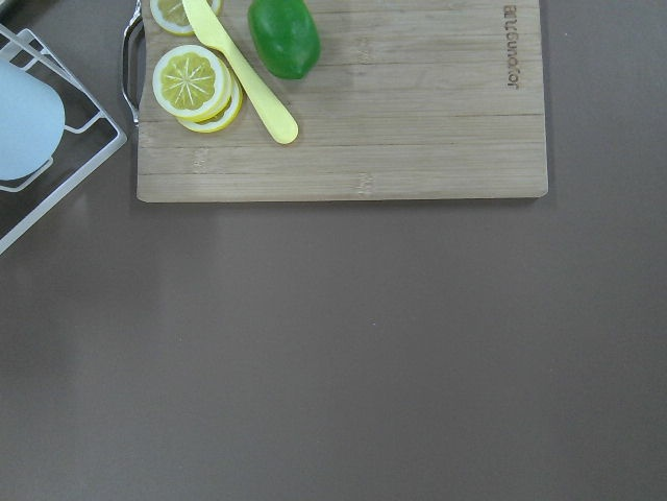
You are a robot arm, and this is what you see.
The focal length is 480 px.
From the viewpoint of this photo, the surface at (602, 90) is 39.7cm away.
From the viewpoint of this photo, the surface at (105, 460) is 39.1cm away.
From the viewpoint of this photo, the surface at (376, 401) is 38.5cm away.
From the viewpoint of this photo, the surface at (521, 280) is 38.8cm away.
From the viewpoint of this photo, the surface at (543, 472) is 37.6cm away.
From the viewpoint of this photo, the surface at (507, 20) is 39.0cm away.
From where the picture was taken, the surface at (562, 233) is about 39.0cm away.
